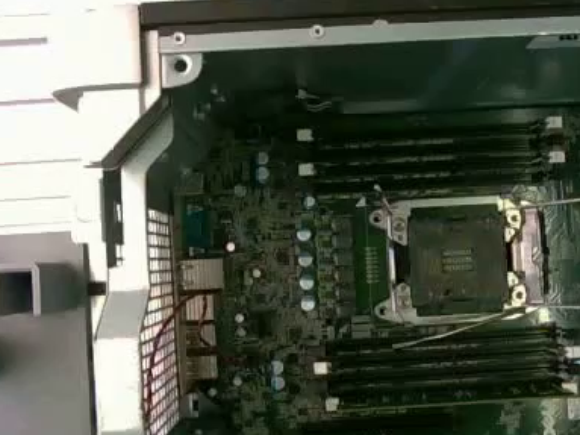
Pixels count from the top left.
<question>How far does the camera sit from point (x=87, y=78)?
(A) 22 cm
(B) 6 cm
(C) 11 cm
(D) 3 cm</question>
<answer>A</answer>
<question>Distance from camera to point (x=558, y=237): does it exceed 22 cm?
(A) Yes
(B) No</question>
<answer>A</answer>
<question>At what distance from the camera does point (x=26, y=168) appear?
(A) 284 cm
(B) 147 cm
(C) 39 cm
(D) 76 cm</question>
<answer>C</answer>
<question>Tell me the distance between the camera and point (x=489, y=393).
(A) 35 cm
(B) 17 cm</question>
<answer>A</answer>
<question>Tell me which of point (x=149, y=366) and point (x=465, y=282) sits nearer to the lens.
(A) point (x=149, y=366)
(B) point (x=465, y=282)</question>
<answer>A</answer>
<question>How much distance separates the camera from point (x=99, y=326)?
(A) 12 cm
(B) 40 cm
(C) 22 cm</question>
<answer>C</answer>
<question>What is the true 3D distance from point (x=26, y=168) to point (x=149, y=366)?
(A) 81 cm
(B) 42 cm
(C) 11 cm
(D) 21 cm</question>
<answer>D</answer>
